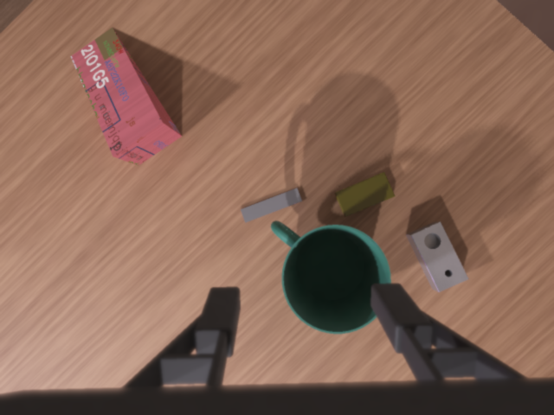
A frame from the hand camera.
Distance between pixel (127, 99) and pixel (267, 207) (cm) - 18.4 cm
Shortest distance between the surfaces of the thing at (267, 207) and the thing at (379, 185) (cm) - 3.5 cm
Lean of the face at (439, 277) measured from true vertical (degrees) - 90°
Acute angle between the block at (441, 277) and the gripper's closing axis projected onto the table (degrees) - 66°
